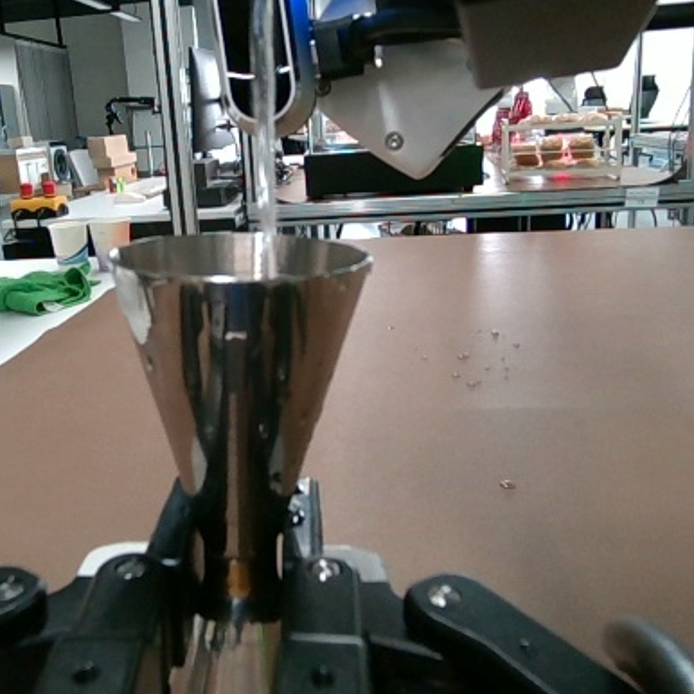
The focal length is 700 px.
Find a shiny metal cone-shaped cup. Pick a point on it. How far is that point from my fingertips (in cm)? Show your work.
Where the fingertips would meet: pixel (243, 542), depth ≈ 16.4 cm
Shiny metal cone-shaped cup: pixel (240, 344), depth ≈ 10.2 cm
Forward = object depth - fingertip depth = 10.2 - 16.4 = -6.2 cm
Right of the fingertips ≈ 0.3 cm
Down from the fingertips ≈ -5.3 cm
Distance = √(forward² + right² + down²) = √((-6.2)² + 0.3² + (-5.3)²) = 8.2 cm
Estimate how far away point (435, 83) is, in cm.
22.2
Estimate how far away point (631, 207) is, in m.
1.78
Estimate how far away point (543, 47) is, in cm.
15.9
